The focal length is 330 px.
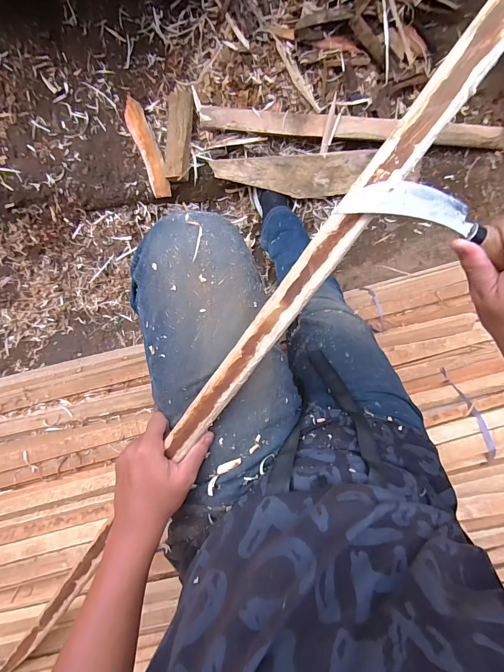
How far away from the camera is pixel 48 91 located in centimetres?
88.3

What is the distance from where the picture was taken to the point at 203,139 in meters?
0.910

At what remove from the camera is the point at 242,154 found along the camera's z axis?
0.939 meters

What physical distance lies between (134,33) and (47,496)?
1.108m

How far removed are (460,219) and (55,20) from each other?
1113mm

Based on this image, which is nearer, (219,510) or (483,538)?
(219,510)

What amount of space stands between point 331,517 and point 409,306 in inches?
26.36

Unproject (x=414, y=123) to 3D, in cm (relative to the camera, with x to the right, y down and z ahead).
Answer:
(11.4, -14.9, 23.5)

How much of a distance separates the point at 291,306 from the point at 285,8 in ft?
3.121

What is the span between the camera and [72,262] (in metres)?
1.035

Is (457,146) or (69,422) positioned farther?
(457,146)

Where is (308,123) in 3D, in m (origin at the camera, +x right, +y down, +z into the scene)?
(0.154, -0.575, 0.907)

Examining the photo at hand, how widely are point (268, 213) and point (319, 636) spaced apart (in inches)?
35.52

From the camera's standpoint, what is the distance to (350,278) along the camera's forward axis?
3.206 ft

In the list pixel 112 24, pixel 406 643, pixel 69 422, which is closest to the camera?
pixel 406 643

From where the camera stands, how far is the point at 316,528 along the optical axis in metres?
0.279

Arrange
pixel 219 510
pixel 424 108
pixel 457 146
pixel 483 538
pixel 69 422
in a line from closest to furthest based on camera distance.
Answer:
1. pixel 424 108
2. pixel 219 510
3. pixel 483 538
4. pixel 69 422
5. pixel 457 146

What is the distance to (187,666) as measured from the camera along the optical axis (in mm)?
209

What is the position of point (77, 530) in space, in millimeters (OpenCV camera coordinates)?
(-303, 336, 579)

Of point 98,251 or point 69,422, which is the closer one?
point 69,422

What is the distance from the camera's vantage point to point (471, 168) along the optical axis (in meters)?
1.041

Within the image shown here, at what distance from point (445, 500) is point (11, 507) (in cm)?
72.1

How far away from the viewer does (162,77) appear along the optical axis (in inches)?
35.30
